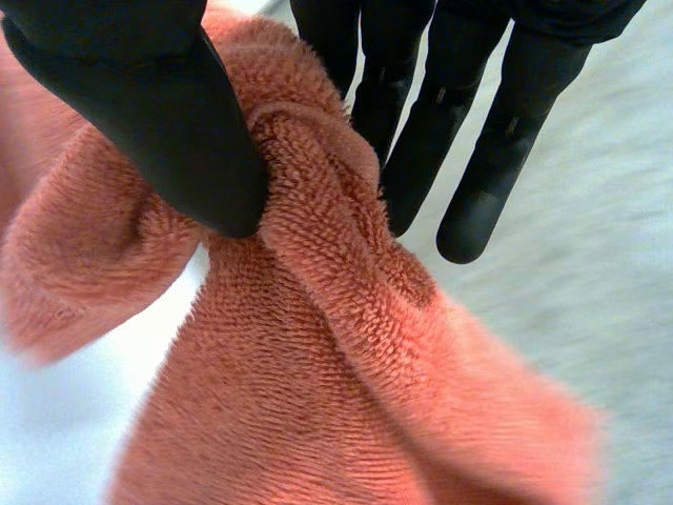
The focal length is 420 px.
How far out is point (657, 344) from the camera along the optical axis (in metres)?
0.500

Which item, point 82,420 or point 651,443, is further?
point 651,443

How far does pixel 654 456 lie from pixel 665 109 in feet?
1.423

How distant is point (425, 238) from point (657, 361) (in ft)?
1.058

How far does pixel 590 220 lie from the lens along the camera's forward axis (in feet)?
1.821

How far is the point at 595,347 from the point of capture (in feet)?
1.712

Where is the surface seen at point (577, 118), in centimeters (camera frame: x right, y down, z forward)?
(34.4, -18.3, 57.6)

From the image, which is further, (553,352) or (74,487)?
(553,352)

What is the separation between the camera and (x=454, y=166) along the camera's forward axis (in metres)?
0.621

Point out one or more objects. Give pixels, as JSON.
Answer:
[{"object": "towel", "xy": [315, 379]}]

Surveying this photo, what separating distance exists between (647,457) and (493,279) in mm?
266

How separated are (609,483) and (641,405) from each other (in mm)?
100

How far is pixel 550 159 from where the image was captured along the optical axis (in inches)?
23.02

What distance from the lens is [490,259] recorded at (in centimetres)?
58.9

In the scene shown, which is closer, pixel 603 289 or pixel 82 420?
pixel 82 420

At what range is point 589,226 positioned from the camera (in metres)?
0.554

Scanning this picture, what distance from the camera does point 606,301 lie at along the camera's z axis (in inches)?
20.80

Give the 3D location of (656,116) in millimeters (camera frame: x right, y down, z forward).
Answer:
(429, -176, 544)
